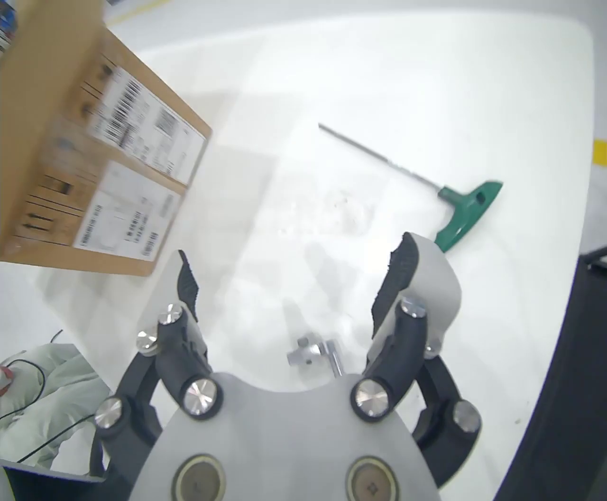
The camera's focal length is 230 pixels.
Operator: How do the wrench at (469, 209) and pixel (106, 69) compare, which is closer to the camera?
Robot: the wrench at (469, 209)
